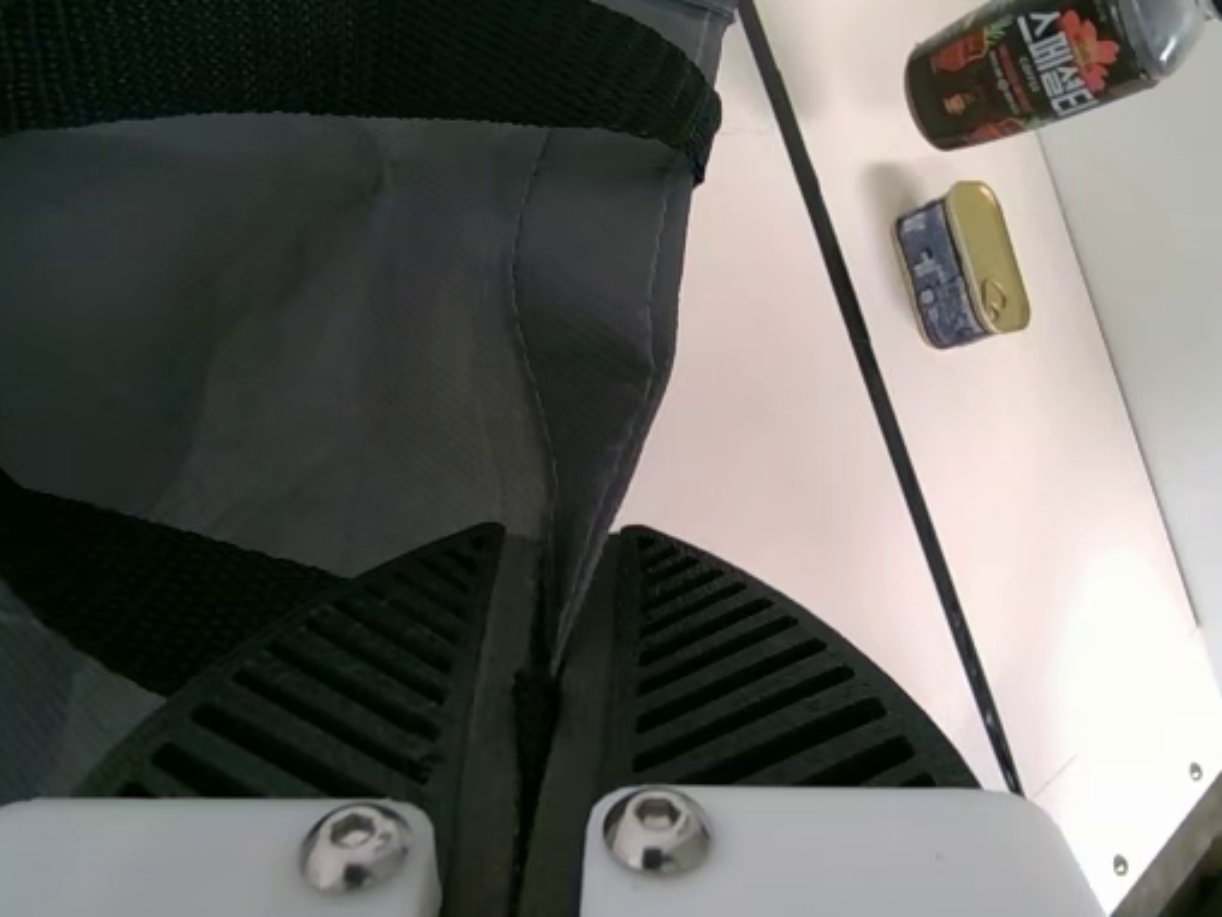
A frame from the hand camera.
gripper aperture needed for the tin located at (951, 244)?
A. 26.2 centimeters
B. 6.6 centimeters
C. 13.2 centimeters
B.

